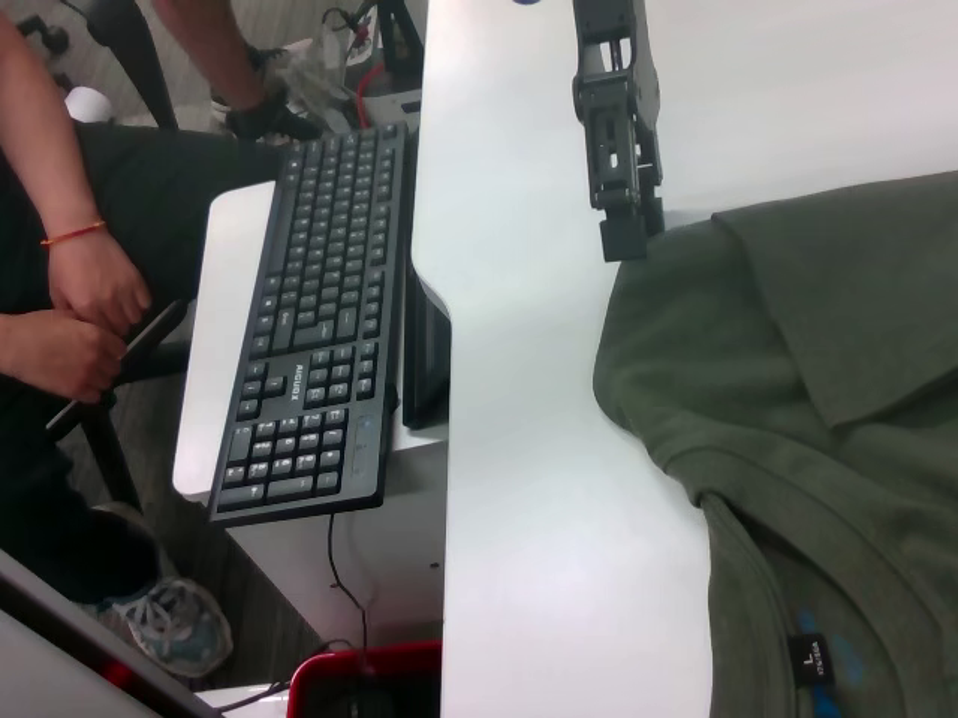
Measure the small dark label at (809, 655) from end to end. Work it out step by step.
Physical size ~ 1.6 cm
Endpoints: (806, 634), (815, 684)
Size in pixels = sqrt((815 - 806)**2 + (684 - 634)**2) = 51 px
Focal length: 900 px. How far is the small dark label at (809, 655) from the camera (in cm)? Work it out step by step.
Depth = focal length * physical size / size in pixels = 900 * 1.6 / 51 = 28.2 cm
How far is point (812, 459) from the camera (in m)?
0.343
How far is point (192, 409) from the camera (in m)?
0.745
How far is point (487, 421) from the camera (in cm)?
41.6
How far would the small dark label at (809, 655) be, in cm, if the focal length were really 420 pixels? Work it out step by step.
Depth = focal length * physical size / size in pixels = 420 * 1.6 / 51 = 13.2 cm
